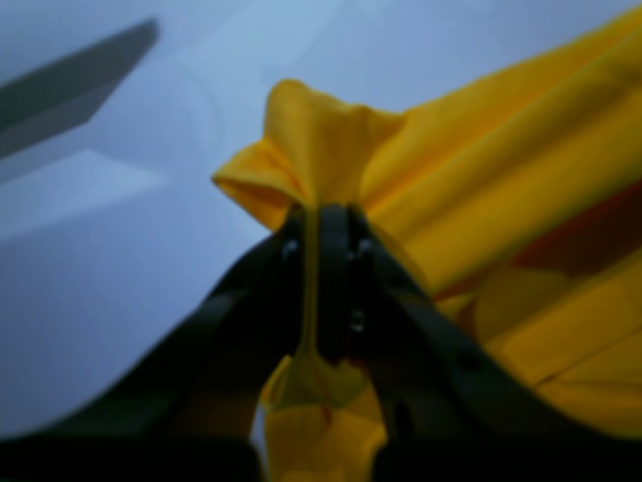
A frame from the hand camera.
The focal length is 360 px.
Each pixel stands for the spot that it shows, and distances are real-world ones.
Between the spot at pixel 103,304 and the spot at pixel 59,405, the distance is 7.3 centimeters.
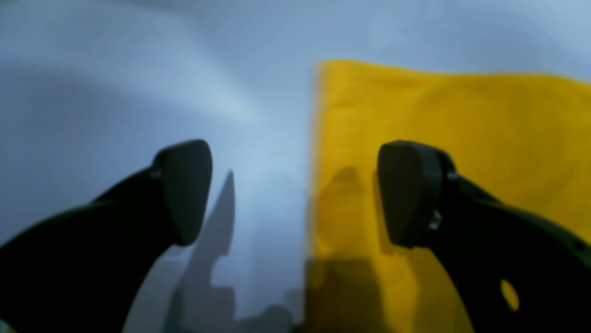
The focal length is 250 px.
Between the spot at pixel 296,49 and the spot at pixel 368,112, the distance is 6.4 centimeters.
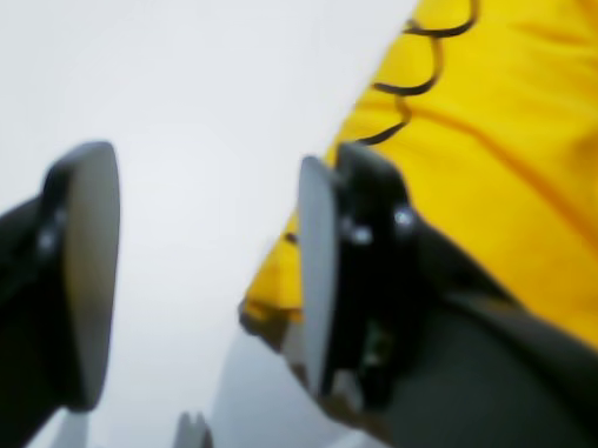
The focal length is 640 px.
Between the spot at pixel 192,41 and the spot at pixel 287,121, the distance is 5.1 centimeters.
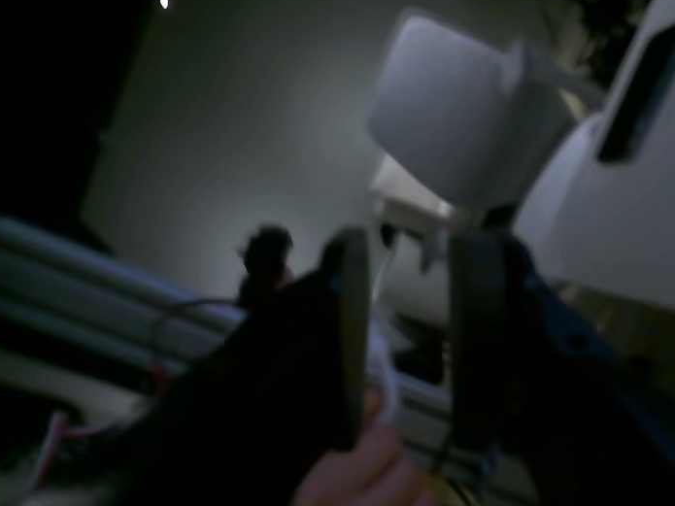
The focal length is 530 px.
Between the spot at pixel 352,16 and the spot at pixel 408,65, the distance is 232.4 centimeters.
